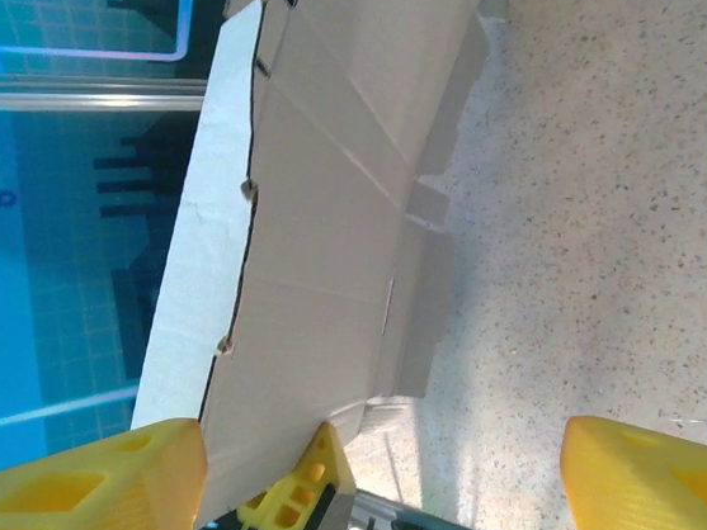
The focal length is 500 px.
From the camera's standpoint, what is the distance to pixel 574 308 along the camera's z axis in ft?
1.087

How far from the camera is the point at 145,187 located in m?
0.854

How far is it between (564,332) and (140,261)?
68.8 centimetres

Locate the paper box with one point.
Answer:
(336,204)

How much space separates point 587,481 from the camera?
82 mm

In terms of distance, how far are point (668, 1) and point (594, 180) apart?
102 mm

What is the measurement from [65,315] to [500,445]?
2.162 feet

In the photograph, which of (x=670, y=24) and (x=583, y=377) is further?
(x=583, y=377)

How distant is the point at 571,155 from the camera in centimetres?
31.6

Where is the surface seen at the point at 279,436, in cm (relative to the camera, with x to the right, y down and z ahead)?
(-3.3, 7.8, 22.6)

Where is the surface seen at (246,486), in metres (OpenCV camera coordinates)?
(-0.044, 0.093, 0.210)

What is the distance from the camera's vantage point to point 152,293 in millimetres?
813

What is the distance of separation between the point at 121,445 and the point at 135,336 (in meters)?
0.773

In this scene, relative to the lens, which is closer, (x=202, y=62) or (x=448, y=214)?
(x=448, y=214)

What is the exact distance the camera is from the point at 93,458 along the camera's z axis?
0.250 feet

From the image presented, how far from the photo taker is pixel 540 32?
326 mm

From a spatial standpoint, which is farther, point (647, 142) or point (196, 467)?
point (647, 142)

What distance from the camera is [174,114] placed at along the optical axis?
0.906 m
